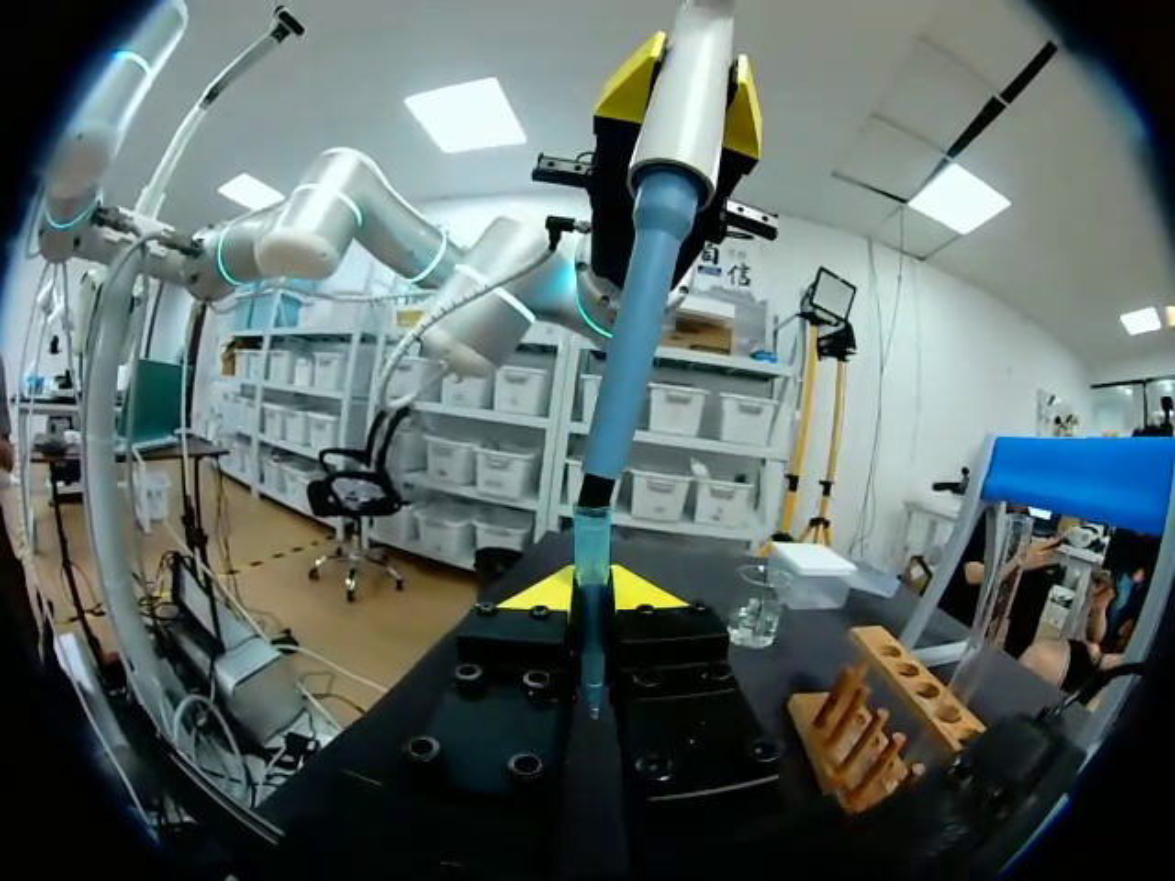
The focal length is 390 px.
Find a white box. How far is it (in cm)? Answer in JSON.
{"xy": [674, 412], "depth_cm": 183.3}
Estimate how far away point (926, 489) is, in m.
2.05
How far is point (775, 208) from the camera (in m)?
2.19
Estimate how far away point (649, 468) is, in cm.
210.6
